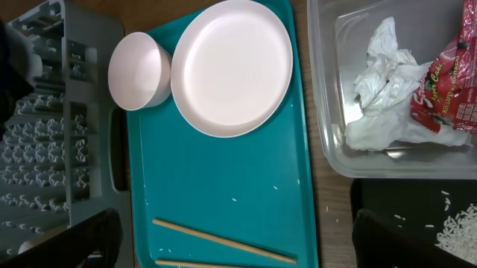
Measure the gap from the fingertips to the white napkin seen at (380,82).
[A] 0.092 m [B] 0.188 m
[B]
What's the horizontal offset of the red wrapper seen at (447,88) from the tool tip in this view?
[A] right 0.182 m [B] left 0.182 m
[A]
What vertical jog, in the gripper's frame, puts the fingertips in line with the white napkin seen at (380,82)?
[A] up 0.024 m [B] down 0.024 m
[A]
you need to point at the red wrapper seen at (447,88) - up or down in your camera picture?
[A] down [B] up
[B]
